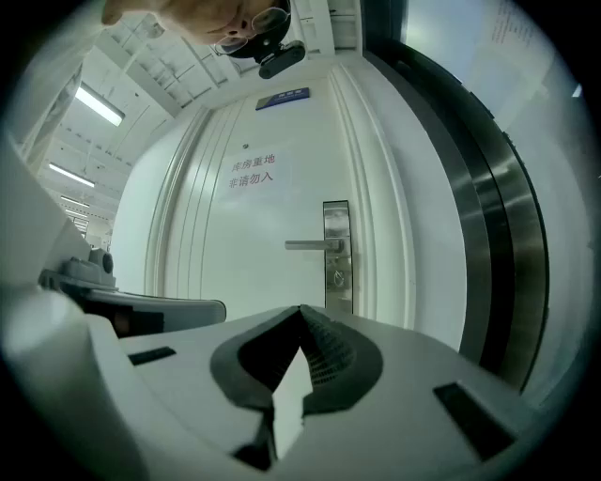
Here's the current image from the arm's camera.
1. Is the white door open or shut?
Shut
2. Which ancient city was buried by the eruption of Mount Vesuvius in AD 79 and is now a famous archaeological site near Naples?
The city was Pompeii.
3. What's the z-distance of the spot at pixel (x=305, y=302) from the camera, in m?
0.347 meters
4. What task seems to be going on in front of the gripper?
Unlocking or opening a door
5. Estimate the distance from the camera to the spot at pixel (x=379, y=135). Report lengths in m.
0.332 meters
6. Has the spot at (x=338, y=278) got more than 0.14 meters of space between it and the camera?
Yes
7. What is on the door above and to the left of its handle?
A notice with red Chinese writing is on the door above and to the left of the handle.
